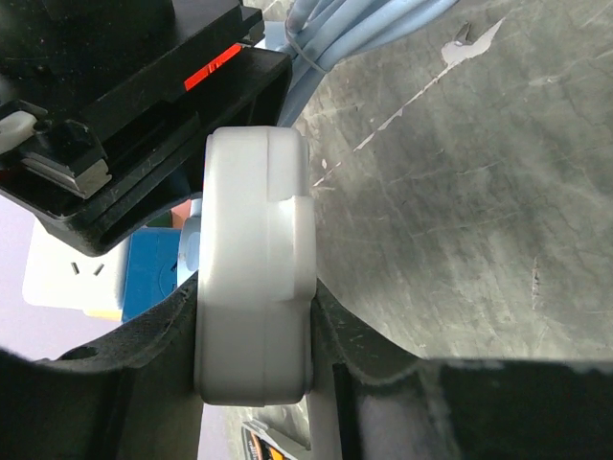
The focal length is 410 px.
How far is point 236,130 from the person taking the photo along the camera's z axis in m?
0.120

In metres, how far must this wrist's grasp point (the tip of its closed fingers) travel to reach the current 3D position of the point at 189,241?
0.043

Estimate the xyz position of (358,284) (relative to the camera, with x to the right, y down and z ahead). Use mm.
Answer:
(34, 36, 280)

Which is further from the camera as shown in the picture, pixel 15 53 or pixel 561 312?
pixel 561 312

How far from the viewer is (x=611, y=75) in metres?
0.142

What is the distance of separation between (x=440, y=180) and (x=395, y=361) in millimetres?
153

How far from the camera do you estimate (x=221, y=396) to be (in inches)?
4.08

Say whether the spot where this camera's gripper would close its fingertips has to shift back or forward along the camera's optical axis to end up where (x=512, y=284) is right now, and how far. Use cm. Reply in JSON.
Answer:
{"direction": "forward", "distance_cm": 3.2}

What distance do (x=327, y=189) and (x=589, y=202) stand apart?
0.577 ft

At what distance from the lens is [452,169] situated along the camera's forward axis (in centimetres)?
20.3

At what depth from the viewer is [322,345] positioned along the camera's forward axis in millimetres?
94

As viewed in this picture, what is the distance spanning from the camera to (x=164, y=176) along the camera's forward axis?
11.9 centimetres

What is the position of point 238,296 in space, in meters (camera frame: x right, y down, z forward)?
(-0.018, 0.017, 0.106)

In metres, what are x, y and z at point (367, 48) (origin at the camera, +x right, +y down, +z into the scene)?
(0.023, -0.071, 0.164)

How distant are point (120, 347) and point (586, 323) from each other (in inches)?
6.26

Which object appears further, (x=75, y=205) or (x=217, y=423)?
(x=217, y=423)

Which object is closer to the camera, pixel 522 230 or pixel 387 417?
pixel 387 417

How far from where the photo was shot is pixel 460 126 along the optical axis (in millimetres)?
197

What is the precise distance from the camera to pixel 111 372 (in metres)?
0.058

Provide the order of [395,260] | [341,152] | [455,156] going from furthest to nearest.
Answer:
1. [341,152]
2. [395,260]
3. [455,156]

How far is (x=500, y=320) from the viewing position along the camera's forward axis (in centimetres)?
18.8

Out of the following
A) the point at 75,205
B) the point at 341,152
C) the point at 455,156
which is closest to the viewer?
the point at 75,205

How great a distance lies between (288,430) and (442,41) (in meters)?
0.367

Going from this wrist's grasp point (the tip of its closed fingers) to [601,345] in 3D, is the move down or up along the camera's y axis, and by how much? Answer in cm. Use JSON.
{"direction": "down", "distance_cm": 2.3}

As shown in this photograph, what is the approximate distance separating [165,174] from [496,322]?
6.10 inches

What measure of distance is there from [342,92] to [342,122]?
0.019 m

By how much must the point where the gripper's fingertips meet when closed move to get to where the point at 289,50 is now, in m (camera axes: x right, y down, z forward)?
(0.010, -0.092, 0.021)
